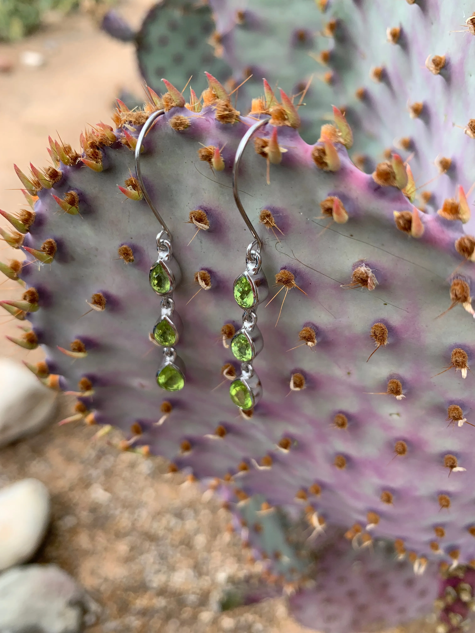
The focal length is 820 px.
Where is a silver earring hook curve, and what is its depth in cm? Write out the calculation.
Location: (234, 177)
Edges: (248, 129), (258, 250)
Apparent size = √((258 - 248)² + (250 - 129)²) = 121 px
Physical size ≈ 1.9 cm
Depth = focal length · physical size / apparent size = 820 · 1.9 / 121 = 12.9 cm
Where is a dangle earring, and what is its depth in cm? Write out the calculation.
Location: (247, 300)
Edges: (247, 409), (252, 125)
Apparent size = √((252 - 247)² + (409 - 125)²) = 284 px
Physical size ≈ 4.9 cm
Depth = focal length · physical size / apparent size = 820 · 4.9 / 284 = 14.1 cm
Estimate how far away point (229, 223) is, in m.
0.139
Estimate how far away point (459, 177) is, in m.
0.157
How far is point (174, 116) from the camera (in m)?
0.132
